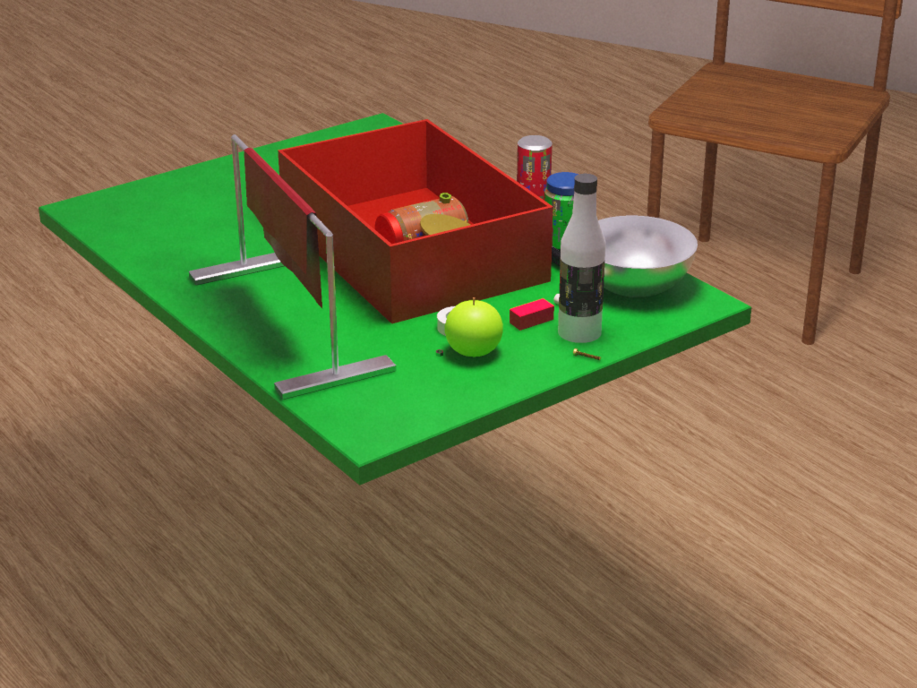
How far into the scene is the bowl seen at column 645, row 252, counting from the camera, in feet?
8 ft
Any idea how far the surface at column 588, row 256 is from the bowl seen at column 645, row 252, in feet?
1 ft
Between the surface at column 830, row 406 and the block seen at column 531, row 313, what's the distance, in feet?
4 ft
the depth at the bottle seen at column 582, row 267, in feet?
7 ft
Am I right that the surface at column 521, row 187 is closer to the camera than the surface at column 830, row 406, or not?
yes
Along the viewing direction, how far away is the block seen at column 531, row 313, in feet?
7 ft
